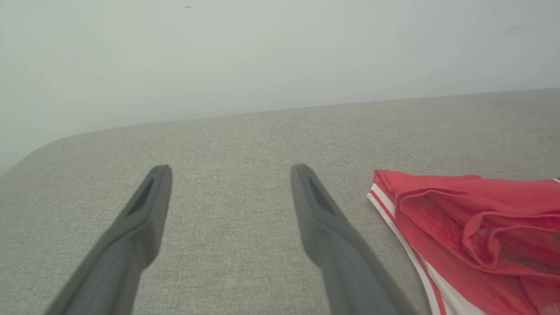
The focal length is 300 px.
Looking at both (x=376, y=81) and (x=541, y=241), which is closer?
(x=541, y=241)

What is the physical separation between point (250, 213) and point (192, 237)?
2.22 inches

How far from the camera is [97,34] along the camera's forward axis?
566mm

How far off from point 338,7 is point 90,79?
540 millimetres

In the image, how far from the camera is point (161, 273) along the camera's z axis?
0.747ft

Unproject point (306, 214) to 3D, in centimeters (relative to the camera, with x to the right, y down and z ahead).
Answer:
(0.7, 1.6, 8.7)

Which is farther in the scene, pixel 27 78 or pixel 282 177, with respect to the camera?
pixel 27 78

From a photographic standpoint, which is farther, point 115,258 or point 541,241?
point 541,241

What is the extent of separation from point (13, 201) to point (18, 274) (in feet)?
0.463

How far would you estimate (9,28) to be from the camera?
0.540 m

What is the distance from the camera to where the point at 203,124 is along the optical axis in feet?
1.558

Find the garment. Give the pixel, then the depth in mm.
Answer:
[514, 249], 189 mm

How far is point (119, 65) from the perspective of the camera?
1.978ft

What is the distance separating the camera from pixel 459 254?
19.7 cm

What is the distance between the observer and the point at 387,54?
25.29 inches

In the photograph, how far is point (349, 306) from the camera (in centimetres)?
6.6

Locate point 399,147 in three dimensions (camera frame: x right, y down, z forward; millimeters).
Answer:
(137, -12, 364)

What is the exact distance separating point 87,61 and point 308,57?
0.468 metres
